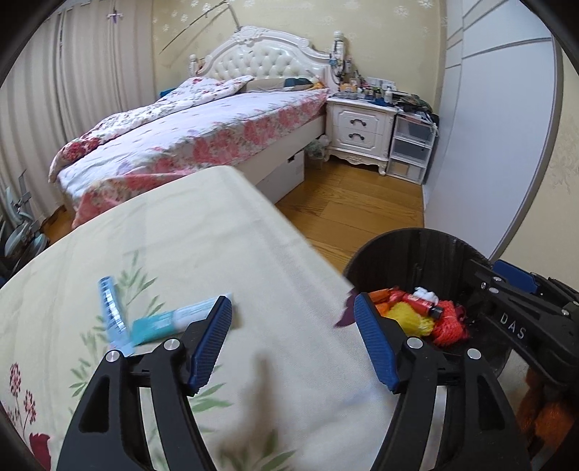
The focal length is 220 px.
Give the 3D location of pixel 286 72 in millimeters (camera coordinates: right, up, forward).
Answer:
(-55, 1589, 1620)

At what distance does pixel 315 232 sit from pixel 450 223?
0.669m

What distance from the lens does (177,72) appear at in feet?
6.711

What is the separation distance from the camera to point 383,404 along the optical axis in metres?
0.102

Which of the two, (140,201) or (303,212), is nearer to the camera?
(140,201)

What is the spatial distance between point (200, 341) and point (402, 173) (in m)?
1.845

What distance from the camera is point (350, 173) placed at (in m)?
1.622

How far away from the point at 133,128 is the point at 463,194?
1.662 m

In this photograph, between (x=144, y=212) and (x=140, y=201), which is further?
(x=140, y=201)

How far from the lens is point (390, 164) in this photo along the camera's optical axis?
1566 mm

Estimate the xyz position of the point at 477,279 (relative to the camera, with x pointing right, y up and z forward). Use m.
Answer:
(0.303, -0.059, 0.267)

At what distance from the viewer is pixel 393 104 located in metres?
1.308

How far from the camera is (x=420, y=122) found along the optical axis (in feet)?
4.050

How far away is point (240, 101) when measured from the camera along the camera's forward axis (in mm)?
1104

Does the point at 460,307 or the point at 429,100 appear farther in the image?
the point at 429,100

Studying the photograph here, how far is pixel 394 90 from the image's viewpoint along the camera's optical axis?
4.633ft

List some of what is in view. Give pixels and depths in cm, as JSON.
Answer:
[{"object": "teal tube", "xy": [174, 320], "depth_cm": 13.7}, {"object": "bin", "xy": [416, 250], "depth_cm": 31.9}, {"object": "blue strip wrapper", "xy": [112, 313], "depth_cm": 13.8}]

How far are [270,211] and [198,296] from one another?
12.0 centimetres
